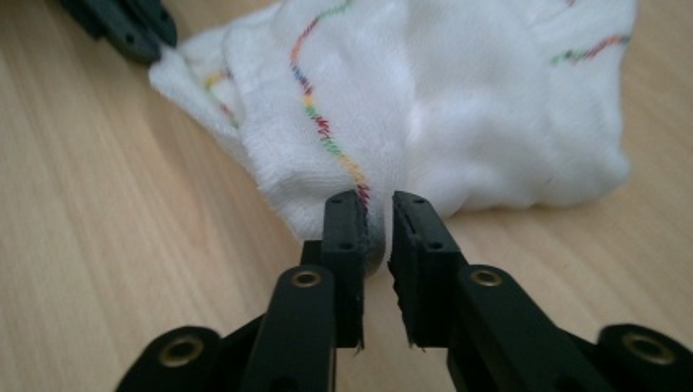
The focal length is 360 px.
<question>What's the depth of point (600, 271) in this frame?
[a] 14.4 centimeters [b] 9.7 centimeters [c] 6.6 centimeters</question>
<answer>[a]</answer>
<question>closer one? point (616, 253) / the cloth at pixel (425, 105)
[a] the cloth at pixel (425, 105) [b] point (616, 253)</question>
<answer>[a]</answer>
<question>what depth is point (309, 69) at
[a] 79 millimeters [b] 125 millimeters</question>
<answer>[b]</answer>
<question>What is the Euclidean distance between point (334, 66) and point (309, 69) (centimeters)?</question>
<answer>0.9 centimeters</answer>
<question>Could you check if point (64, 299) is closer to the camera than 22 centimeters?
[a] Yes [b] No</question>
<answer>[a]</answer>
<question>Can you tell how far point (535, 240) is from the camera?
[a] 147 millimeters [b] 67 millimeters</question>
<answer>[a]</answer>
